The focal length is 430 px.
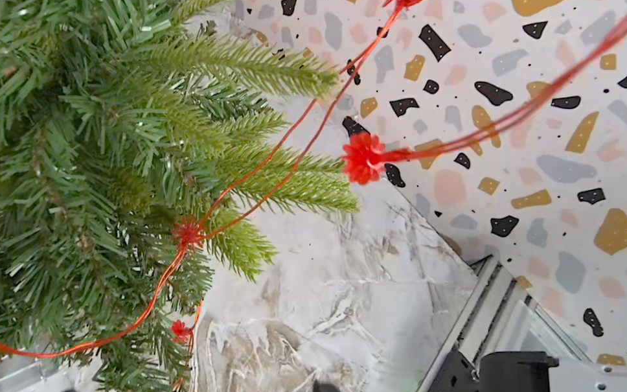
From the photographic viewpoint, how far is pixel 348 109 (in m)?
0.835

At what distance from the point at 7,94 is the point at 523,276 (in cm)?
79.7

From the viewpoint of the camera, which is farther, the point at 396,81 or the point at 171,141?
the point at 396,81

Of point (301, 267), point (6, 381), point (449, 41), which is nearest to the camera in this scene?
point (6, 381)

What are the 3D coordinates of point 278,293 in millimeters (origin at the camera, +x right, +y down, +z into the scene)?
(-48, 109, 543)

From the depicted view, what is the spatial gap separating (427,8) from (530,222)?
33.9 centimetres

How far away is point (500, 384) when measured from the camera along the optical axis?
0.483 metres

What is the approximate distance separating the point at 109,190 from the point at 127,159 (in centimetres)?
3.4

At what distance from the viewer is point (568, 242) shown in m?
0.754

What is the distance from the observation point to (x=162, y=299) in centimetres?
22.7

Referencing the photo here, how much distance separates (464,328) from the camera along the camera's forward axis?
2.264ft

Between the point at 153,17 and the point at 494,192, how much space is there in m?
0.680

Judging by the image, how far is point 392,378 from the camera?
578 millimetres

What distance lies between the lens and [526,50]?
67.4 centimetres

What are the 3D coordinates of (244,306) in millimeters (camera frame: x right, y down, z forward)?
(-83, 119, 507)

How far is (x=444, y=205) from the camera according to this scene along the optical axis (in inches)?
32.26

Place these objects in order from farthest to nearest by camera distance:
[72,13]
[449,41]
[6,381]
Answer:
[449,41] → [6,381] → [72,13]

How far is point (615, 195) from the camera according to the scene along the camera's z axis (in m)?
0.705

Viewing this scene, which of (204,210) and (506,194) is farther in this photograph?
(506,194)

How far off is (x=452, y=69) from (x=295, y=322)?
435mm

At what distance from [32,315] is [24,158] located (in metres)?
0.089

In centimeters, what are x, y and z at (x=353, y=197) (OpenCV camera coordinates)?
(2.0, 0.1, 26.7)

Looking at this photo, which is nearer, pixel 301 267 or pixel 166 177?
pixel 166 177
